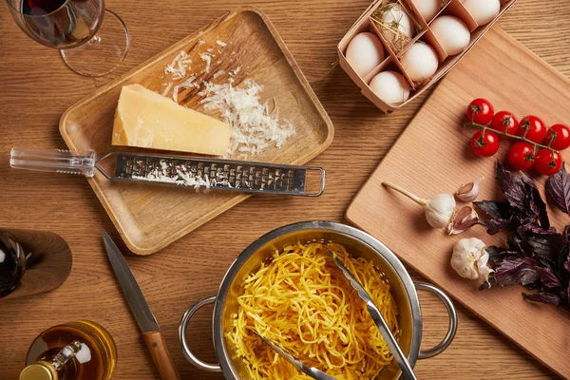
the parmesan cheese block width, estimated (centimetres):
5.9
the white egg seen at [365, 53] measured width (centimetres):
4.4
distance between the white egg seen at [365, 53] and the parmesan cheese block seen at [165, 124] (centimetres):
24.9
object length the parmesan cheese block (centimetres):
13.9
